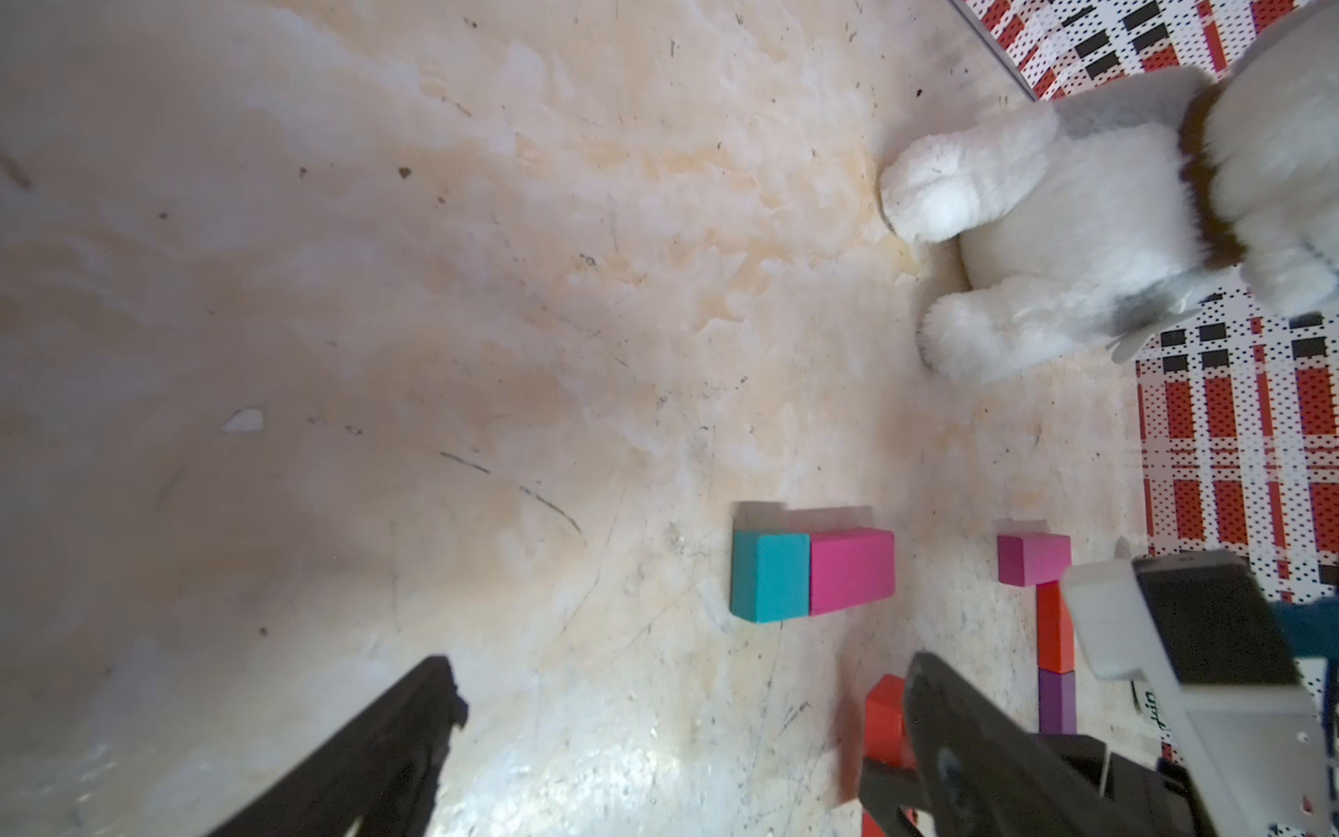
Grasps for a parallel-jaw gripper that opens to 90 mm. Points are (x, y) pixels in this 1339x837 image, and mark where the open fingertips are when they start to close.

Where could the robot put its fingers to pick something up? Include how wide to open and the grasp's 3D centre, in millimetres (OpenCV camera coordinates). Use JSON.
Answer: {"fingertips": [[811, 634], [814, 506]], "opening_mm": 50, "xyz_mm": [60, 63, 204]}

